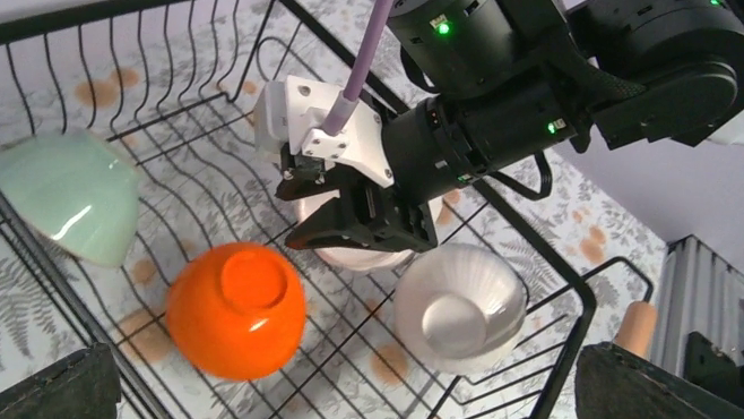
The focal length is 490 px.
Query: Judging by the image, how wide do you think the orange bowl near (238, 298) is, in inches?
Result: Approx. 4.2 inches.
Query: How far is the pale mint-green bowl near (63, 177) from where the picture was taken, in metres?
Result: Approx. 0.324 metres.
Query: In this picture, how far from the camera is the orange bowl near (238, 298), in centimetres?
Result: Approx. 36.0 centimetres.
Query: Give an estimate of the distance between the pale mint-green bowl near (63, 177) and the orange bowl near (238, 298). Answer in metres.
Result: Approx. 0.145 metres.
